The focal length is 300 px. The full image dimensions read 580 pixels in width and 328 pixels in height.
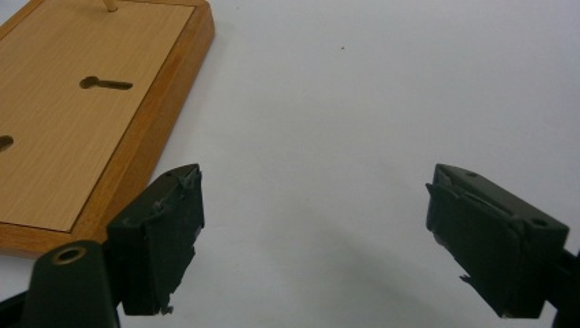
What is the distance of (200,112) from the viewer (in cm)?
16.8

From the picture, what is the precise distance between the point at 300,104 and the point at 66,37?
14.3 centimetres

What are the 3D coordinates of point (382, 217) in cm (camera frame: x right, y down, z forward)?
(4.2, 2.4, 13.4)

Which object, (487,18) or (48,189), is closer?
(48,189)

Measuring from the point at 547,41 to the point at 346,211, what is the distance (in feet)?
0.654

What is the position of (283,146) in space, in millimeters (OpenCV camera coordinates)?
(-3, -9, 155)

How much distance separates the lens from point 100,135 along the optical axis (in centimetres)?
13.3

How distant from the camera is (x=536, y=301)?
6.4 centimetres

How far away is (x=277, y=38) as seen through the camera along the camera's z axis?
20.4cm

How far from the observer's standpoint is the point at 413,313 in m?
0.114

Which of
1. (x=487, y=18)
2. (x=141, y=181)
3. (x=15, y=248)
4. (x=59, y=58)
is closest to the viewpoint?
(x=15, y=248)

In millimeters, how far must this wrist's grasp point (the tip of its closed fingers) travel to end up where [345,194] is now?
34

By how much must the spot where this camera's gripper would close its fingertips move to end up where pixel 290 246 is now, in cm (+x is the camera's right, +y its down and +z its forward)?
(-0.8, 2.7, 1.5)

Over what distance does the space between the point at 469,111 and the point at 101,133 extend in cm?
19.3

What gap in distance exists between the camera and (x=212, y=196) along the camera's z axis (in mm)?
140

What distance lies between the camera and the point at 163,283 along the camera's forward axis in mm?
70

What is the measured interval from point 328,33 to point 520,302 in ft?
0.620

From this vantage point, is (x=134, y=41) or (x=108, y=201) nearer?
(x=108, y=201)

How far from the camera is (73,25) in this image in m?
0.179

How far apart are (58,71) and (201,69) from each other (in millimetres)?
75

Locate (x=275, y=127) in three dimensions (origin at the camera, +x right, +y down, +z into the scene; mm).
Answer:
(-7, -20, 162)

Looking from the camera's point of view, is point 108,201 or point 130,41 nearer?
point 108,201

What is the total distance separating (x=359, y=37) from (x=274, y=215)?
0.465 ft

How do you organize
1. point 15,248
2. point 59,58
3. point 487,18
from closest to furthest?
point 15,248, point 59,58, point 487,18

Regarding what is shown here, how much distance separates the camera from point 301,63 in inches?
7.49

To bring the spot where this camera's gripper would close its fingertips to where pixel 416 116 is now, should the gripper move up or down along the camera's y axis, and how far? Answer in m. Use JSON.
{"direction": "up", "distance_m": 0.035}

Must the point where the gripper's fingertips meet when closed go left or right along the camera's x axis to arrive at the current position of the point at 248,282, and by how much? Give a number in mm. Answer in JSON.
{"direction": "left", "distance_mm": 25}
